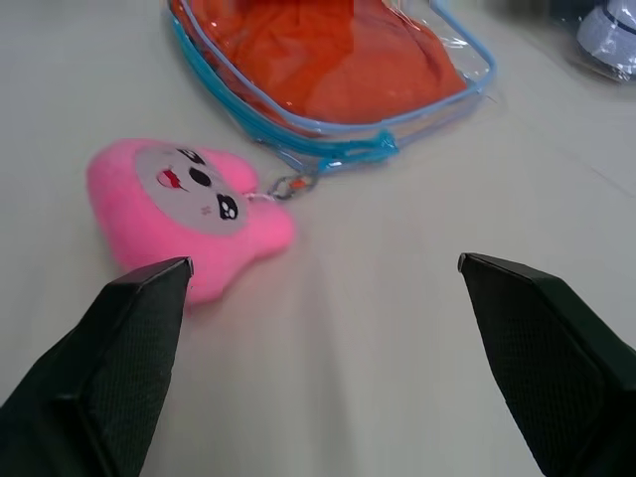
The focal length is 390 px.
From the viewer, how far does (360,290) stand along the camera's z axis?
0.220 metres

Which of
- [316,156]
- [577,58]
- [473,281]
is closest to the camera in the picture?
[473,281]

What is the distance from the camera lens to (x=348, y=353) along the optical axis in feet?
0.656

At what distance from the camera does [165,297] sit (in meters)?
0.085

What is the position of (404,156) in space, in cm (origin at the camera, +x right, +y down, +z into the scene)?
(6.8, -5.9, 28.3)

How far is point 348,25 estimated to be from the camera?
0.312 metres

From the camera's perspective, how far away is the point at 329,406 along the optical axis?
0.186 metres

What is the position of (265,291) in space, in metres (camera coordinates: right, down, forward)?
(-0.026, 0.030, 0.220)

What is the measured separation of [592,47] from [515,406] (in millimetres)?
412

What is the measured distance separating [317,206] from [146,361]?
18.9cm

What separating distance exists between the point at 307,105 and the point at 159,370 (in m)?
0.214

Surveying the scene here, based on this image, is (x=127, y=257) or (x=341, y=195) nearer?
(x=127, y=257)

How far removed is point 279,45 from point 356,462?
27.2 centimetres

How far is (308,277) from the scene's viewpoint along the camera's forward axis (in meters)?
0.225

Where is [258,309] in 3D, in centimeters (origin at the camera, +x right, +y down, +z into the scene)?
(-2.9, 3.9, 21.4)

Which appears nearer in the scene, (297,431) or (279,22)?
(297,431)

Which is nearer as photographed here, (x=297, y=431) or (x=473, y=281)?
(x=473, y=281)

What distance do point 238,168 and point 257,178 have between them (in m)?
0.034

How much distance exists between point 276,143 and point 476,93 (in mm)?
177

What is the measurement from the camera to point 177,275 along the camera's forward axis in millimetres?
94

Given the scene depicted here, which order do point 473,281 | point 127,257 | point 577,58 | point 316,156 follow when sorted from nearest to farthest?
point 473,281, point 127,257, point 316,156, point 577,58

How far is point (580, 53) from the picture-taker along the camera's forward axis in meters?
0.373

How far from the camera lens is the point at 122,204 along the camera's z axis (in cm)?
16.4
